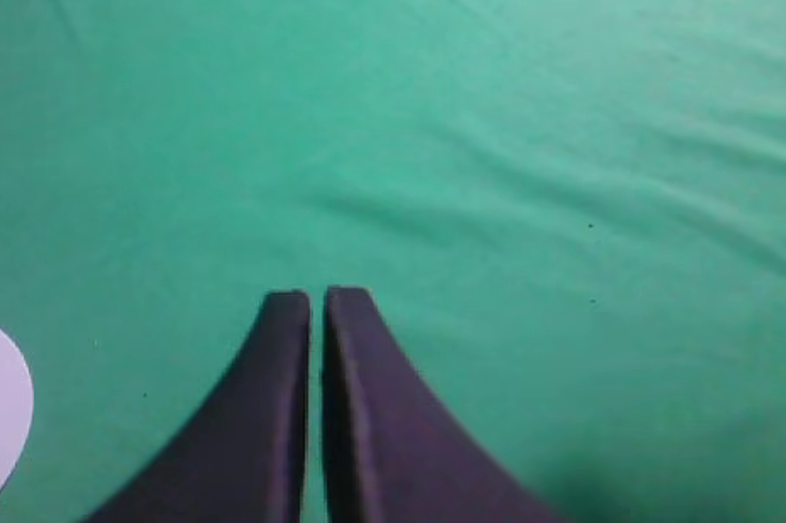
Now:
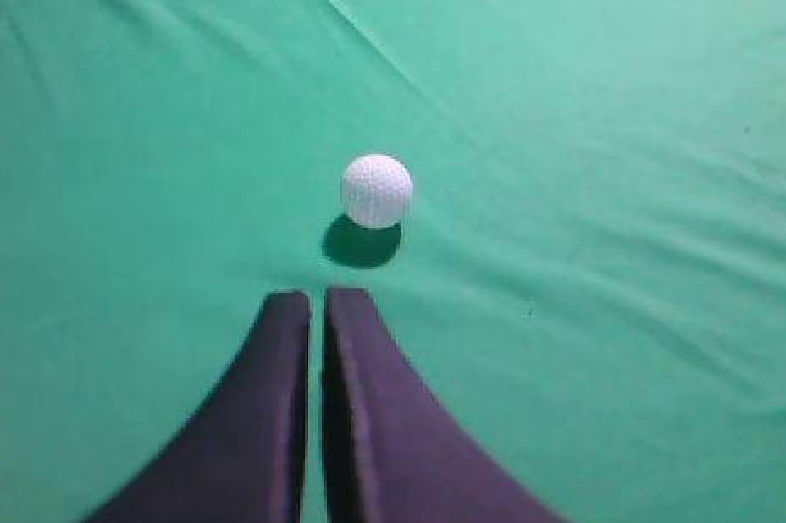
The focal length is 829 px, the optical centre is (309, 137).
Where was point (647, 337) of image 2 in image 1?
[720, 246]
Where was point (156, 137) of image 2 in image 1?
[186, 66]
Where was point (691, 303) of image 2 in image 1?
[767, 208]
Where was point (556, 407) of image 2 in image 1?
[624, 323]
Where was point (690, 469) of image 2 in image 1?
[772, 381]
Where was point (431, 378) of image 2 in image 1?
[488, 299]
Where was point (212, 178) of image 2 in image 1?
[247, 105]
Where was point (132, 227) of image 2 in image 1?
[168, 160]
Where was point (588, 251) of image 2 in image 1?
[651, 158]
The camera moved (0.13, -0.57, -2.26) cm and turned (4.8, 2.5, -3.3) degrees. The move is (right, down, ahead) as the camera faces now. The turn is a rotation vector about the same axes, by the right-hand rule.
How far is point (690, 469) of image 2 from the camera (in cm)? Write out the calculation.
In image 1: (772, 381)
Lens distortion: small
Corrected for the turn = (772, 381) rotated by (-4.8, -2.5, 3.3) degrees = (722, 478)
Parallax in x = 722 − 690 = 32 px
Pixels from centre = 722 − 309 = 413 px
Depth = (focal length × move right − pixels from centre × move ahead) ÷ parallax = (829 × 0.13 − 413 × (-2.26)) ÷ 32 = (107.77 − (-933.38)) ÷ 32 = 1041.15 ÷ 32 = 32.5 cm
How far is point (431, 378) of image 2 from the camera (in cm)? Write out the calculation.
In image 1: (488, 299)
Lens distortion: small
Corrected for the turn = (488, 299) rotated by (-4.8, -2.5, 3.3) degrees = (442, 380)
Parallax in x = 442 − 431 = 11 px
Pixels from centre = 442 − 309 = 133 px
Depth = (focal length × move right − pixels from centre × move ahead) ÷ parallax = (829 × 0.13 − 133 × (-2.26)) ÷ 11 = (107.77 − (-300.58)) ÷ 11 = 408.35 ÷ 11 = 37.1 cm
